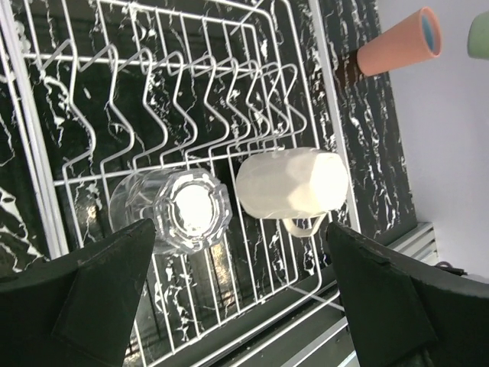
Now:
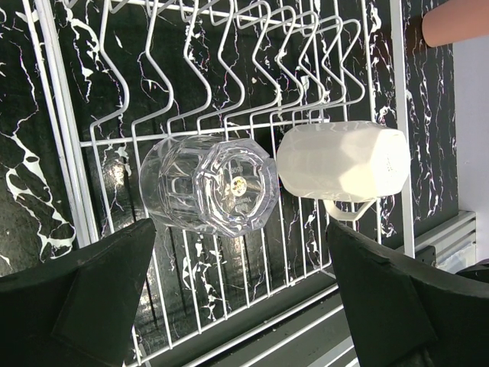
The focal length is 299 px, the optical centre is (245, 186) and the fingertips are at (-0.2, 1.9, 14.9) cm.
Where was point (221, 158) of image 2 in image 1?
[177, 186]
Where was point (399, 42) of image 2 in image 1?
[329, 79]
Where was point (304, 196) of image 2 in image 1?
[265, 217]
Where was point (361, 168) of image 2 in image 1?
[304, 187]
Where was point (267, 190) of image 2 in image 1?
[221, 211]
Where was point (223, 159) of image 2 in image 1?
[179, 186]
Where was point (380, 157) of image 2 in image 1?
[318, 177]
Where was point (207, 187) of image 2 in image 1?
[167, 212]
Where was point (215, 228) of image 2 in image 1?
[176, 247]
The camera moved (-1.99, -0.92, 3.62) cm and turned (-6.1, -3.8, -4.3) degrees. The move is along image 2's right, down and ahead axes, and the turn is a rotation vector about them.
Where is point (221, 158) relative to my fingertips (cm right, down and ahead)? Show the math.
Match in image 1: (177, 186)
Lens distortion: small
Corrected for the turn = (177, 186) rotated by (6.1, 3.8, 4.3) degrees = (199, 150)
Shift in x = 199 - 221 = -22 px
Pixels from centre = 199 - 245 = -46 px
Depth = (focal length × move right - pixels from centre × move ahead) / shift = (299 × (-1.99) - (-46) × 3.62) / (-22) = (-595.01 - (-166.52)) / (-22) = -428.49 / (-22) = 19.5 cm
Right of the camera = (x - centre x) × depth / focal length = (221 - 245) × 19.5 / 299 = -1.6 cm
Down from the camera = (y - centre y) × depth / focal length = (158 - 186) × 19.5 / 299 = -1.8 cm
Offset = (right, down, depth) - fingertips = (-1.6, -1.8, 19.5) - (-0.2, 1.9, 14.9) = (-1.4, -3.7, 4.6) cm
Between the fingers? no
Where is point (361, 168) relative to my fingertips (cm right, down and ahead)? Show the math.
Match in image 1: (304, 187)
Lens distortion: small
Corrected for the turn = (304, 187) rotated by (6.1, 3.8, 4.3) degrees = (326, 160)
Shift in x = 326 - 361 = -35 px
Pixels from centre = 326 - 245 = 81 px
Depth = (focal length × move right - pixels from centre × move ahead) / shift = (299 × (-1.99) - 81 × 3.62) / (-35) = (-595.01 - 293.22) / (-35) = -888.23 / (-35) = 25.4 cm
Right of the camera = (x - centre x) × depth / focal length = (361 - 245) × 25.4 / 299 = 9.9 cm
Down from the camera = (y - centre y) × depth / focal length = (168 - 186) × 25.4 / 299 = -1.5 cm
Offset = (right, down, depth) - fingertips = (9.9, -1.5, 25.4) - (-0.2, 1.9, 14.9) = (10.1, -3.4, 10.5) cm
Between the fingers? no
